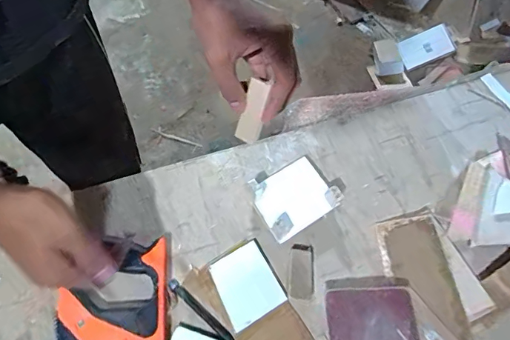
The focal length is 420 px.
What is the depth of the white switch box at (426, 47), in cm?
152.0
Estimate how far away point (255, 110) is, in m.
0.42
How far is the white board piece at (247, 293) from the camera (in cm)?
47.7
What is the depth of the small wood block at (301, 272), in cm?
48.4
